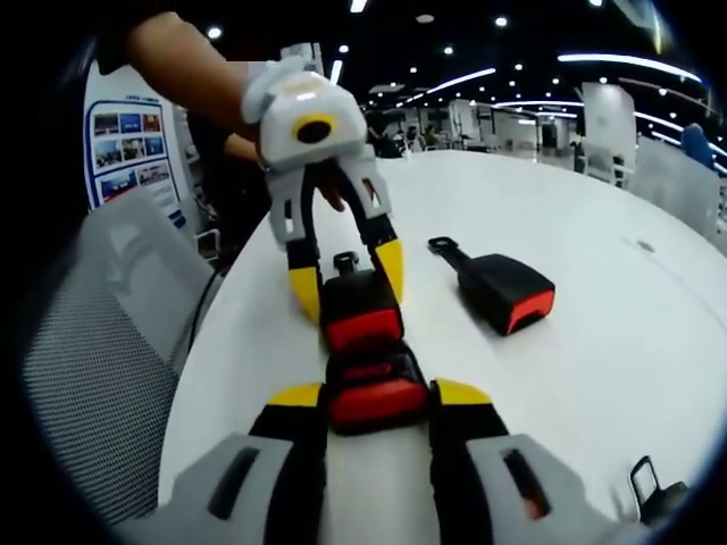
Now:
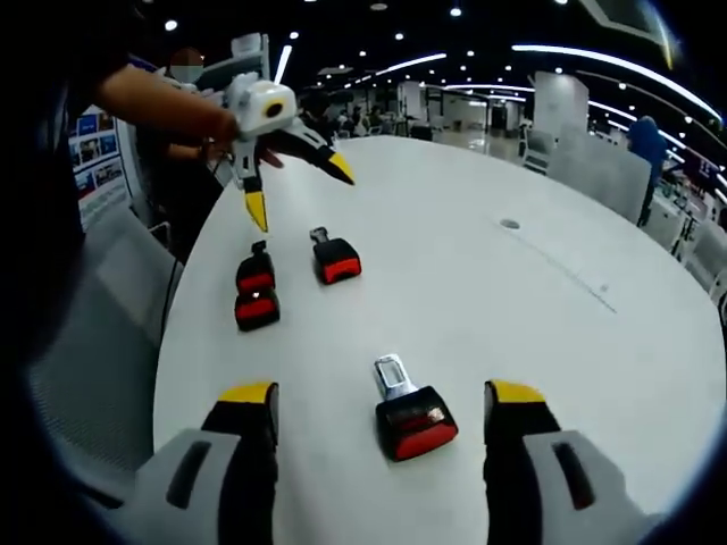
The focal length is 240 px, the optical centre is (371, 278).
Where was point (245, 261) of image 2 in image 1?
[336, 281]
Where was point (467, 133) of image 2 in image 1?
[519, 152]
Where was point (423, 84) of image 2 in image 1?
[473, 103]
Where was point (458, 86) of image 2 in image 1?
[508, 104]
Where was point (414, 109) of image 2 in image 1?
[467, 128]
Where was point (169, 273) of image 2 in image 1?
[203, 289]
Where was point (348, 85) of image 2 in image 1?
[400, 104]
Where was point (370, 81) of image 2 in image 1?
[422, 99]
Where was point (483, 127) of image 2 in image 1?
[534, 146]
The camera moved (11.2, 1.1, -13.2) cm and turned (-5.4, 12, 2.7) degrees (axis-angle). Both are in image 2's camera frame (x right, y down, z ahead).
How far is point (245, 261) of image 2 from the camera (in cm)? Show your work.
Match in image 1: (336, 281)
Lens distortion: too large to triangulate
Depth ≈ 30.1 cm
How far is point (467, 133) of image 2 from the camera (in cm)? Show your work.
Match in image 1: (519, 152)
Lens distortion: too large to triangulate
Depth ≈ 500.5 cm
